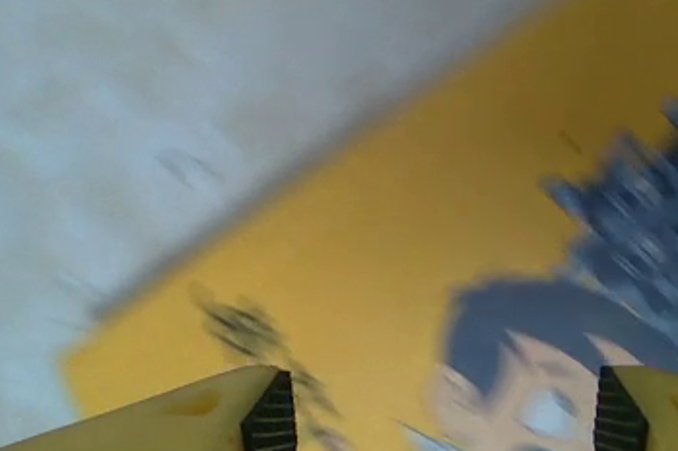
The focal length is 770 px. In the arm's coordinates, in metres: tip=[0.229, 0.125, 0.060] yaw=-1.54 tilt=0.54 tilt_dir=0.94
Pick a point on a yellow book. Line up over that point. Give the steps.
Yellow book: at (403, 224)
Going straight down, the gripper lands at: (557, 282)
Error right in the image ≈ -0.030 m
Error up in the image ≈ 0.007 m
Image right, in the arm's axes = (cos(yaw), sin(yaw)) = (cos(-1.54), sin(-1.54)) = (0.031, -1.000)
Image up, in the arm's axes = (-sin(yaw), cos(yaw)) = (1.000, 0.031)
Move = error right · image right + error up · image up = -0.030 · (0.031, -1.000) + 0.007 · (1.000, 0.031) = (0.006, 0.030) m
Target = tip + move = (0.229, 0.125) + (0.006, 0.030) = (0.235, 0.155) m
Length of the move = √(0.006² + 0.030²) = 0.031 m
Lined up already (within 0.02 m)? 0.031 ≥ 0.02, so no
